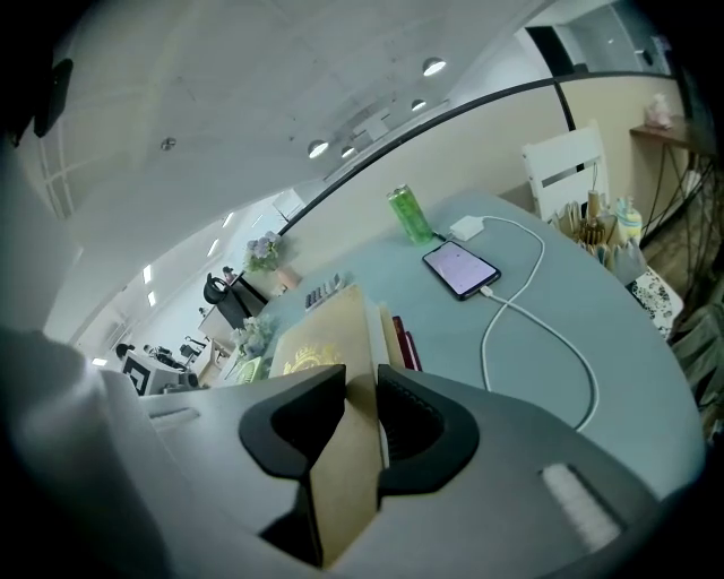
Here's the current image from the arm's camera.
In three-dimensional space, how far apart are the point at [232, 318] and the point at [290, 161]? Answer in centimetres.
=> 473.1cm
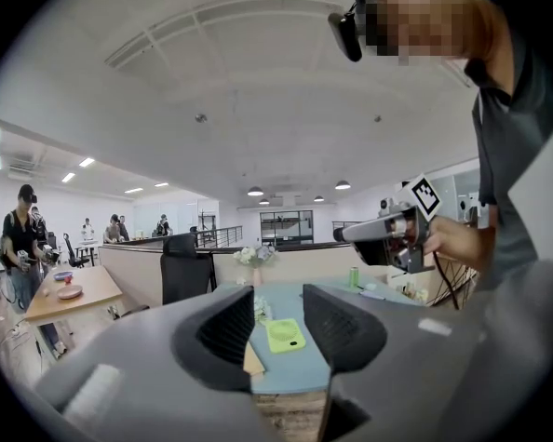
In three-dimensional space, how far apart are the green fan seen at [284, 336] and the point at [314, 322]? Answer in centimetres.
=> 53.9cm
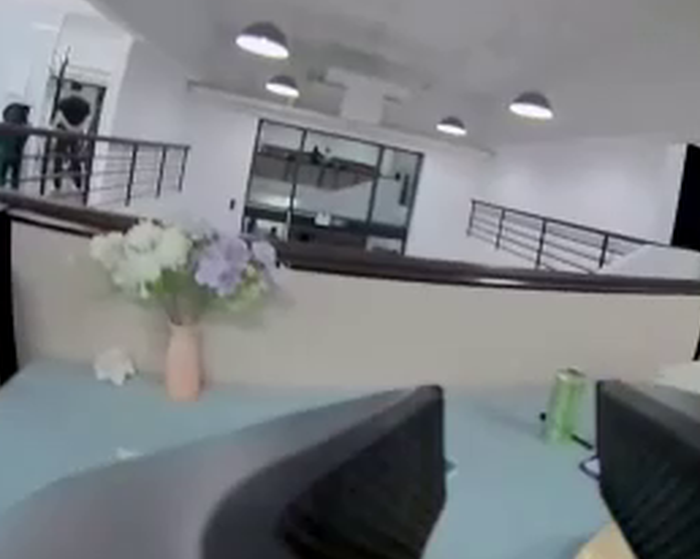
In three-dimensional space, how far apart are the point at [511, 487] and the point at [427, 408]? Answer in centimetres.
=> 61.8cm
